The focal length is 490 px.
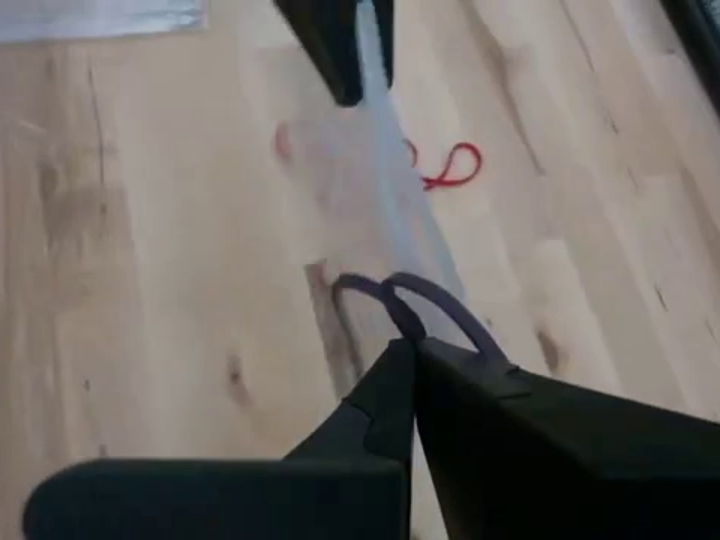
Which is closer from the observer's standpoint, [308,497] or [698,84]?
[308,497]

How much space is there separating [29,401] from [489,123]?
32.4 cm

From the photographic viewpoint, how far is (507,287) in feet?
1.009

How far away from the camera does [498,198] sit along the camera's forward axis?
327 millimetres

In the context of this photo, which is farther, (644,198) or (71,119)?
(644,198)

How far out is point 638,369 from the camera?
1.008 ft

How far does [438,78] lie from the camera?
348 mm

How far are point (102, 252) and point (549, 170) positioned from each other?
0.960 ft

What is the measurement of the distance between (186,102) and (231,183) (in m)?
0.062

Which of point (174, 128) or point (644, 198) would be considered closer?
point (174, 128)

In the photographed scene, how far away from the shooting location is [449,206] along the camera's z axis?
31.8cm

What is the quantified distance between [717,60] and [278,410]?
43.5 centimetres

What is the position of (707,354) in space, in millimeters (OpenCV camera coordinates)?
(233, 57, 320)

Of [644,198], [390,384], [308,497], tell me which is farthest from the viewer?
[644,198]

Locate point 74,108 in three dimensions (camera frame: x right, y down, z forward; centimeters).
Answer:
(-17.1, -9.6, 29.0)

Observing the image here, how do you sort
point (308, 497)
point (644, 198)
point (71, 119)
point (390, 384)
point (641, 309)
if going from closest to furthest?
1. point (308, 497)
2. point (390, 384)
3. point (71, 119)
4. point (641, 309)
5. point (644, 198)

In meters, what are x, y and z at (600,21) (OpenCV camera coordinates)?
(0.200, -0.206, 0.399)

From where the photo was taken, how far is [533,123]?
35.2cm

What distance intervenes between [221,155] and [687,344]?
328mm

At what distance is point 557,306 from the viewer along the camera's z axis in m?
0.310

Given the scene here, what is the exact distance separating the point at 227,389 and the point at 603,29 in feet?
1.322

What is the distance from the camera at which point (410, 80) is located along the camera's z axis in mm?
343

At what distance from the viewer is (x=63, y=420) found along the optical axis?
0.239 metres
